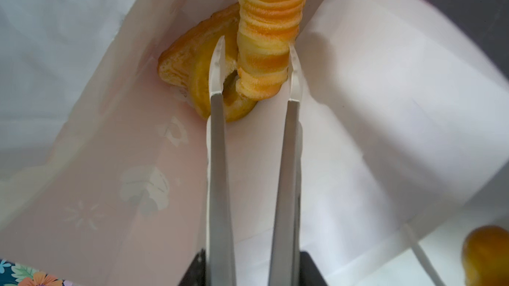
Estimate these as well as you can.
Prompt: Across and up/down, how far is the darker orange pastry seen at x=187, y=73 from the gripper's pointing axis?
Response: left by 57 millimetres, then up by 21 millimetres

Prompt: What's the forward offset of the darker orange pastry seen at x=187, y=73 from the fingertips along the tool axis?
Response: approximately 167 millimetres

